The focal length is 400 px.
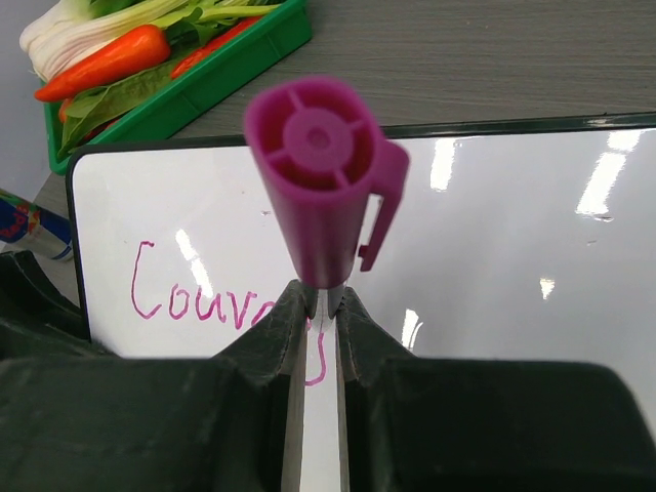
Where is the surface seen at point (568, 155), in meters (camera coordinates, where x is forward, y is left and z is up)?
(0.151, -0.091, 0.034)

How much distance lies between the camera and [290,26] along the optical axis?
460 millimetres

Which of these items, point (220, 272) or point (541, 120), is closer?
point (541, 120)

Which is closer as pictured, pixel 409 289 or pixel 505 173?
pixel 505 173

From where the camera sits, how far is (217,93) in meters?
0.49

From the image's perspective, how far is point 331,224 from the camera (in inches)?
2.34

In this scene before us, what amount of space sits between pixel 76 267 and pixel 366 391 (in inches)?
11.56

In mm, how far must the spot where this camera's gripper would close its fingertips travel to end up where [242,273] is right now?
85

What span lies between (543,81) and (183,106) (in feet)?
1.27

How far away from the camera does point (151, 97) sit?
0.46 metres

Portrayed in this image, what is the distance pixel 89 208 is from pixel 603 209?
0.929 feet

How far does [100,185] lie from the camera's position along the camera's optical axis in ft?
0.83

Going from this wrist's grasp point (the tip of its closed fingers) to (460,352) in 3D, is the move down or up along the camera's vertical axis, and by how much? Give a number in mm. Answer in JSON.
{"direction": "down", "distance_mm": 30}

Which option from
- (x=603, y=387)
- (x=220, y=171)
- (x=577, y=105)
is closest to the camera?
(x=603, y=387)

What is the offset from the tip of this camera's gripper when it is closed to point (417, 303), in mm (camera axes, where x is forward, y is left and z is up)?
(35, -43, -9)

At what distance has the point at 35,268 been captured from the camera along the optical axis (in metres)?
0.30

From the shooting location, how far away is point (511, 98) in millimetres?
366

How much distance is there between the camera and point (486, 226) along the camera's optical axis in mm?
167

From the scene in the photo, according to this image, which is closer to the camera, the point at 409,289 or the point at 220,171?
the point at 409,289

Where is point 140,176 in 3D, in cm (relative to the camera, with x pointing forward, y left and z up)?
(23.9, 11.3, 4.1)

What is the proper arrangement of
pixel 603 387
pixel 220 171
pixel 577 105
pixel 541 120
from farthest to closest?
pixel 577 105
pixel 220 171
pixel 541 120
pixel 603 387

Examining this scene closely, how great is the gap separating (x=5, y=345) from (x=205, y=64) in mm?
337

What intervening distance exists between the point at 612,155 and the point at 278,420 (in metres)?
0.15

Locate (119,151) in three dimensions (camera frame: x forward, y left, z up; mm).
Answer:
(243, 128, 57)

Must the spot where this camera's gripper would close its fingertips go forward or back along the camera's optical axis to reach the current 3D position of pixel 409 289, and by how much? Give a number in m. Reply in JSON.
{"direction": "forward", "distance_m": 0.035}

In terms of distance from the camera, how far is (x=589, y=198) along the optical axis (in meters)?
0.15

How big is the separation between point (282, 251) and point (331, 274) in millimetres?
127
